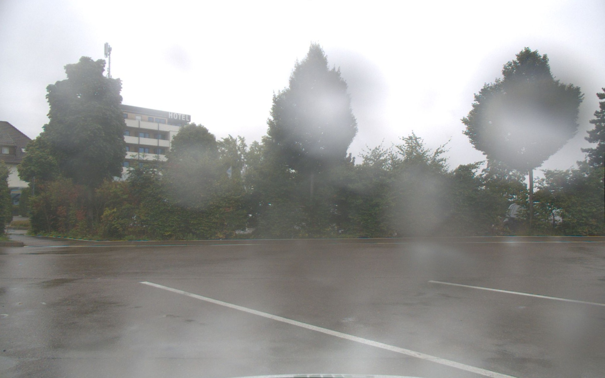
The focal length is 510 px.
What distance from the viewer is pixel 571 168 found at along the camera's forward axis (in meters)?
17.8

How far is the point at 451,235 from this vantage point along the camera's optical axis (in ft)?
56.6

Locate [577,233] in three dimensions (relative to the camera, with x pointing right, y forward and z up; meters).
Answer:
(9.14, 17.24, -1.53)

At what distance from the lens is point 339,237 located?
17401 millimetres

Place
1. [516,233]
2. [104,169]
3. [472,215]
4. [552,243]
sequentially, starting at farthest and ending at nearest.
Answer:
[104,169] > [516,233] > [472,215] > [552,243]

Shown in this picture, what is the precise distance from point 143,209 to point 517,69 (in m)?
14.0

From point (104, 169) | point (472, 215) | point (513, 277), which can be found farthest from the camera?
point (104, 169)

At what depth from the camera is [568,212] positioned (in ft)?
57.0

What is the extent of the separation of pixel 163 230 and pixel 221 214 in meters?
2.07

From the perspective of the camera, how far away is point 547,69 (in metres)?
17.9

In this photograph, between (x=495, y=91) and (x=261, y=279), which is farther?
(x=495, y=91)

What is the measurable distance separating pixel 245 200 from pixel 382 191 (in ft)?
15.6

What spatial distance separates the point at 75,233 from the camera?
19064 millimetres

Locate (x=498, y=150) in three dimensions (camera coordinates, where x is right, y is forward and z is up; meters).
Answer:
(7.26, 19.34, 1.28)

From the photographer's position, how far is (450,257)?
11403mm

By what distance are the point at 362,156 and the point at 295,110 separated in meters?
2.88

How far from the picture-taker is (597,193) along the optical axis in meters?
17.4

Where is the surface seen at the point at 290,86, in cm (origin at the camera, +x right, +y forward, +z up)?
(-63, 1847, 344)

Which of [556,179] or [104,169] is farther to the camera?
[104,169]

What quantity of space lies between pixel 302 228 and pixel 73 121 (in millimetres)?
9930

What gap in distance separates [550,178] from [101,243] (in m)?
16.0

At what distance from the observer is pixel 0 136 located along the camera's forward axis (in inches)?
2678

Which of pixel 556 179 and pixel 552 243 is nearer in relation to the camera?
pixel 552 243
